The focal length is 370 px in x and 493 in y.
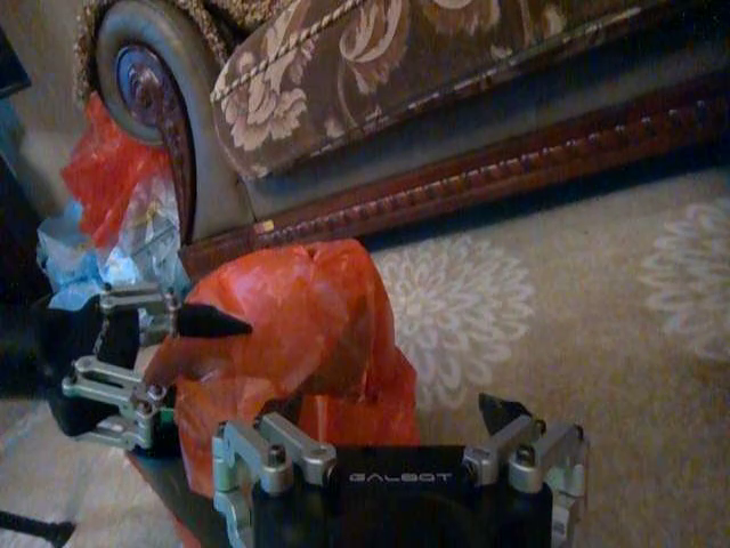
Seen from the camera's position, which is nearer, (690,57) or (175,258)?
(690,57)

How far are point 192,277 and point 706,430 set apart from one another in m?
1.108

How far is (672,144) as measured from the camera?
661mm

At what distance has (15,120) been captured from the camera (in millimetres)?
1828

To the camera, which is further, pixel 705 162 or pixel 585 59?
pixel 705 162

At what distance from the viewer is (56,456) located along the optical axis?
833mm

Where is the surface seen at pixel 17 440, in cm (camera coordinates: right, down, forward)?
(-90.9, 30.8, 95.4)

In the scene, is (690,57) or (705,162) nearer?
(690,57)

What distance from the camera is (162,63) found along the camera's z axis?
2.745 ft

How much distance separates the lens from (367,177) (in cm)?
83.9

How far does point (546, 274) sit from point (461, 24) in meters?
0.362

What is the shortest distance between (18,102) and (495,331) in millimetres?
2407

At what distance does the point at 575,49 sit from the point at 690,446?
1.460ft

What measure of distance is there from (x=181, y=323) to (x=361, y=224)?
59.2 centimetres

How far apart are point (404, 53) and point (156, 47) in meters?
0.578

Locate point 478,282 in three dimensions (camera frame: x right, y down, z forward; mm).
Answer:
(220, 2, 744)

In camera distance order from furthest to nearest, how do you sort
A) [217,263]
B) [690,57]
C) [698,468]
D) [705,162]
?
[217,263] → [705,162] → [690,57] → [698,468]

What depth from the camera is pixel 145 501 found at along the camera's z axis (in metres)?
0.632

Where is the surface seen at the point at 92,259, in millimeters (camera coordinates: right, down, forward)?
(-801, -46, 1067)

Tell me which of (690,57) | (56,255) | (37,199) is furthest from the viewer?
(37,199)

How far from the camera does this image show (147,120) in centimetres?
89.9

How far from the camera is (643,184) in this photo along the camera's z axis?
2.525ft

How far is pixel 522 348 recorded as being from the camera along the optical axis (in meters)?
0.582
